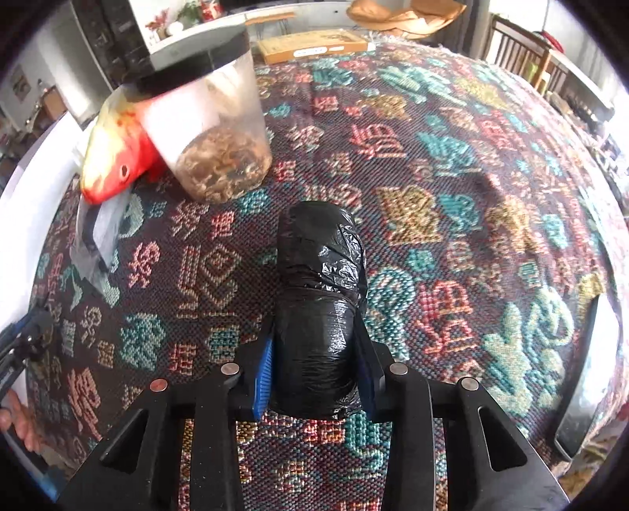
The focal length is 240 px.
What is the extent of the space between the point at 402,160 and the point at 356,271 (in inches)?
5.19

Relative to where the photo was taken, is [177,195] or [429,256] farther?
[177,195]

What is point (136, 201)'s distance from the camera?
0.202 m

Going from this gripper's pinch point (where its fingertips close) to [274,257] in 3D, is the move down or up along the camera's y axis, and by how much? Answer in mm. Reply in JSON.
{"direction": "up", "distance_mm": 39}

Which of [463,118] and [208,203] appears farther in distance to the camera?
[463,118]

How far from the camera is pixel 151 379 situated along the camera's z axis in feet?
0.435

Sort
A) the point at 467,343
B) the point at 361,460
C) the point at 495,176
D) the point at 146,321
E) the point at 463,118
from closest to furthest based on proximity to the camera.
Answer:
the point at 361,460, the point at 467,343, the point at 146,321, the point at 495,176, the point at 463,118

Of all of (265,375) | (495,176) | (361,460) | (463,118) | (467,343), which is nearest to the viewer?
(265,375)

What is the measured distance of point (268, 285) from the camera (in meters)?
0.155

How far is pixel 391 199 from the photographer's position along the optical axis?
17.4cm

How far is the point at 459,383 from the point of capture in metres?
0.065

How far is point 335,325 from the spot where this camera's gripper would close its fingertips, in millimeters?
32

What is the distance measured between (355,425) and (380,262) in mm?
104

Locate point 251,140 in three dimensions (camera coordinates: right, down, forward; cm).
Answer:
(-4.3, -8.6, 15.6)

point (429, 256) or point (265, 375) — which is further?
point (429, 256)

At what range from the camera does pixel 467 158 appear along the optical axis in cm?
18.8

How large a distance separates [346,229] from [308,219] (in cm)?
2.0

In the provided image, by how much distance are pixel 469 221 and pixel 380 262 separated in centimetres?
8.5

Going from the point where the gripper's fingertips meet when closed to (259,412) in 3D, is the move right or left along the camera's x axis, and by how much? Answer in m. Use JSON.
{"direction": "left", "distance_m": 0.018}

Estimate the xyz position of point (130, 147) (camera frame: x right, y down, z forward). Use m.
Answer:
(-0.125, -0.078, 0.120)

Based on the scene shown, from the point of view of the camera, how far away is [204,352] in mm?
140

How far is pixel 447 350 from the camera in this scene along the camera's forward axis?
0.420ft

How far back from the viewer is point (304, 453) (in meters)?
0.111

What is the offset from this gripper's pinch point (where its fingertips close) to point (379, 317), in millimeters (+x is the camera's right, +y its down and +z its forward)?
(41, -2, 12)

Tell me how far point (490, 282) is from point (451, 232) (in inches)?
1.89

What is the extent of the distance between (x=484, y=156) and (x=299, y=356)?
257 millimetres

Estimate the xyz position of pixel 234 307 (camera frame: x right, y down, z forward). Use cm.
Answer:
(-5.0, 3.1, 15.1)
